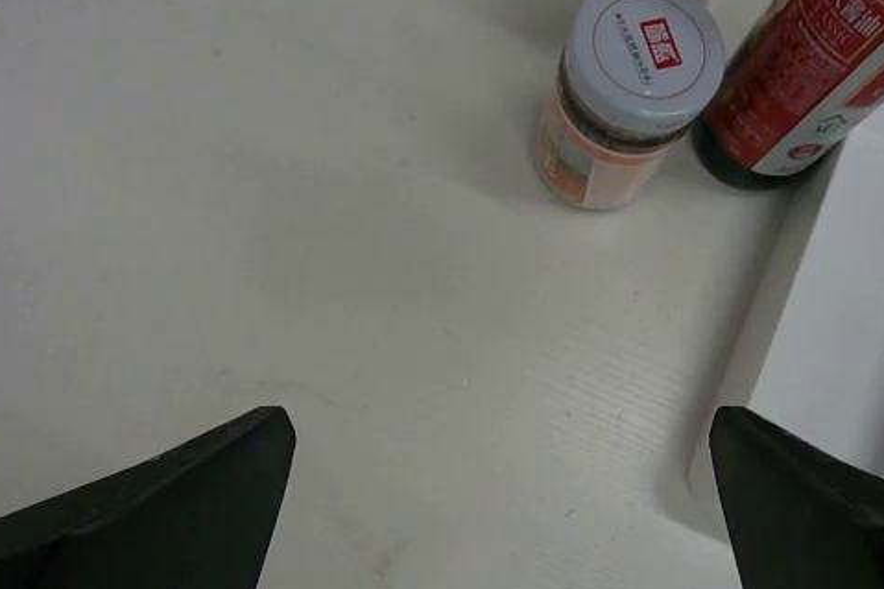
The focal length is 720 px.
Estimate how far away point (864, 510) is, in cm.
8.9
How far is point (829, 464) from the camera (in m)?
0.106
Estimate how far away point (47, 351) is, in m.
0.310
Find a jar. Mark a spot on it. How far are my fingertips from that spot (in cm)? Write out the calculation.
Where the fingertips would meet: pixel (498, 424), depth ≈ 14.9 cm
Jar: pixel (639, 76), depth ≈ 27.2 cm
Forward = object depth − fingertip depth = 27.2 − 14.9 = 12.3 cm
Right of the fingertips ≈ 4.9 cm
Down from the fingertips ≈ -11.8 cm
Straight-line distance = √(forward² + right² + down²) = √(12.3² + 4.9² + (-11.8)²) = 17.7 cm
